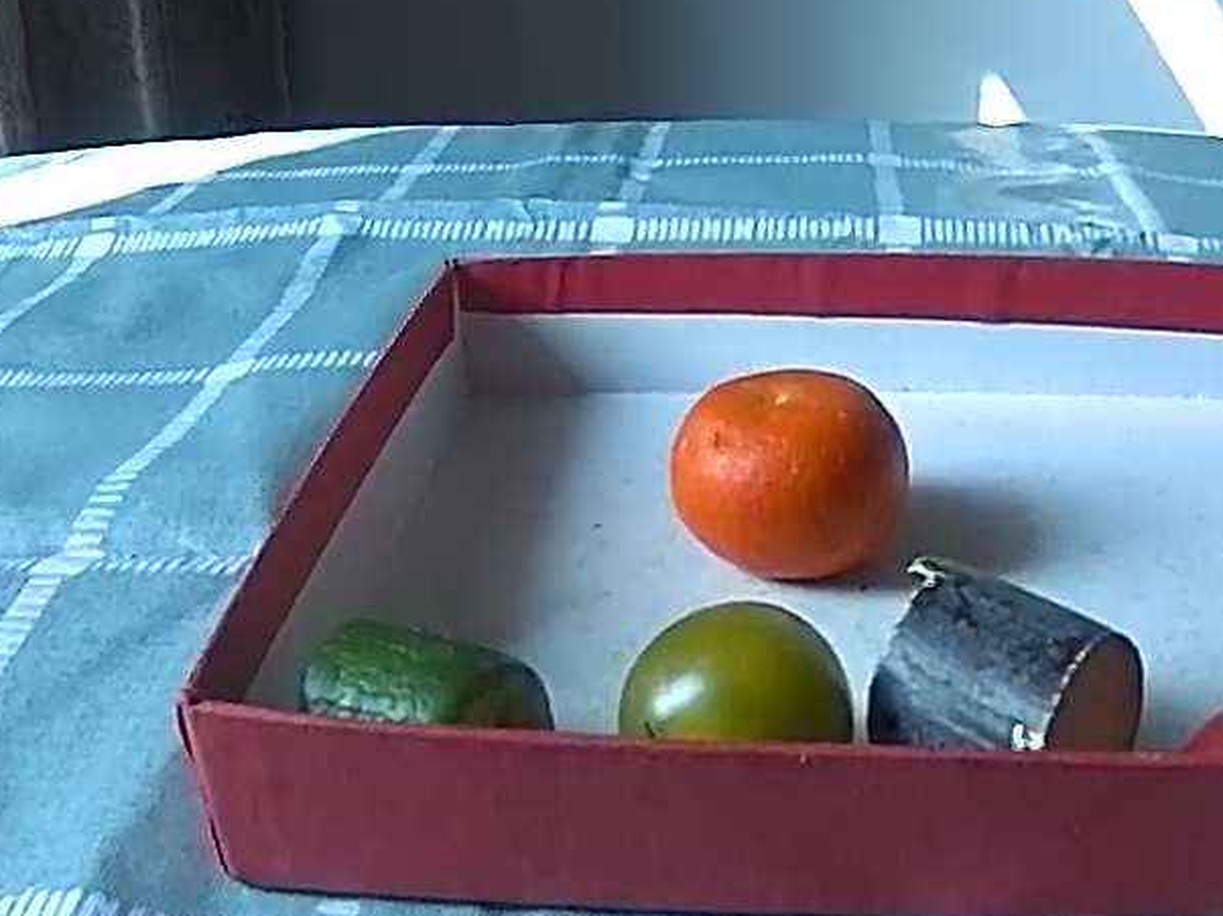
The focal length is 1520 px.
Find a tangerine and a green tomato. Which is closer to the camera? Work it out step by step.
Tangerine: pixel (789, 462), depth ≈ 27.5 cm
Green tomato: pixel (732, 673), depth ≈ 21.5 cm
Depths: 21.5 < 27.5
Closer: green tomato
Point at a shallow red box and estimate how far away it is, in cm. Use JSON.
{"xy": [1161, 443], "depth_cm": 33.7}
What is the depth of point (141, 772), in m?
0.24
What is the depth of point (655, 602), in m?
0.29
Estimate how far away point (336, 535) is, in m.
0.27
